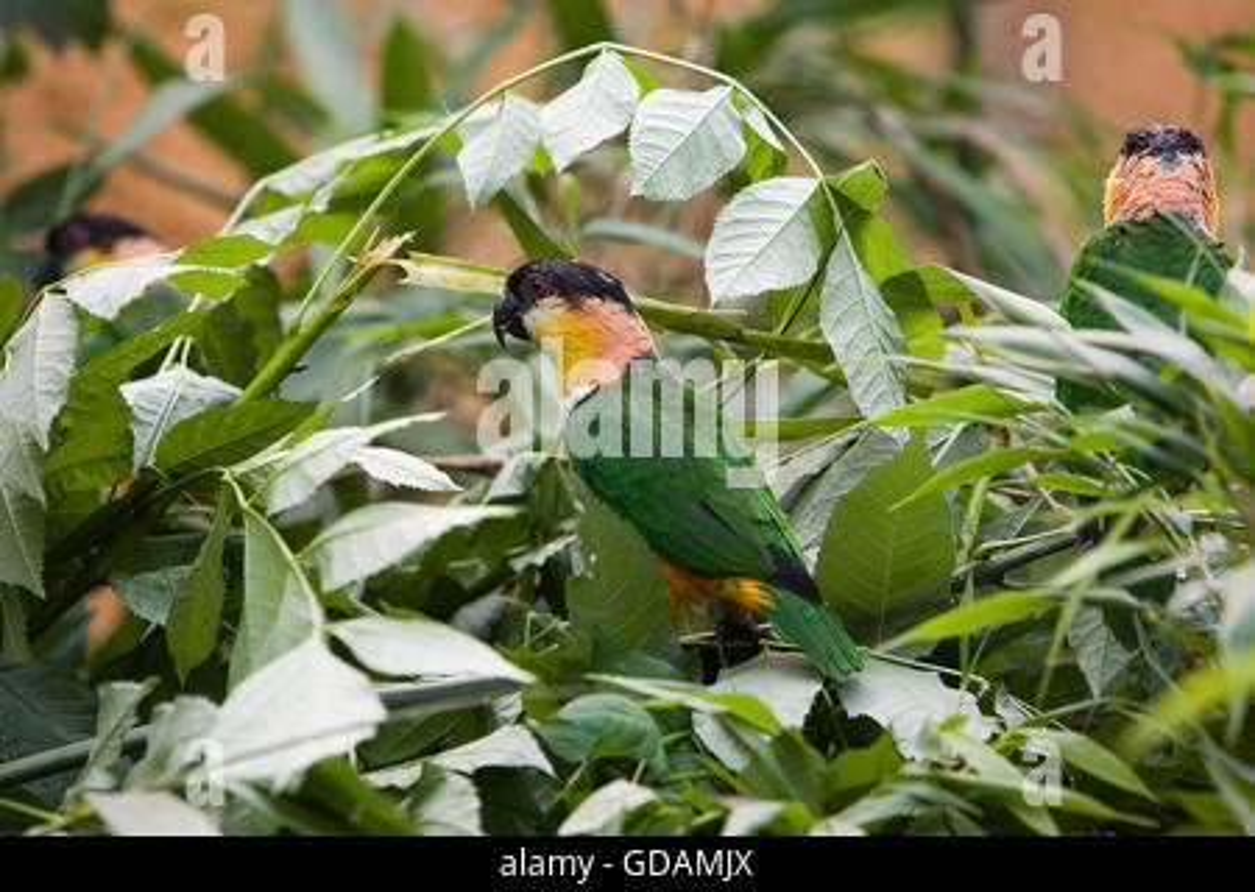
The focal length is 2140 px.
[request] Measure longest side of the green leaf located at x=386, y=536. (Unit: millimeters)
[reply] 85
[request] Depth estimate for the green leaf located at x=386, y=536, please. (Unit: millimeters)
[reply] 848
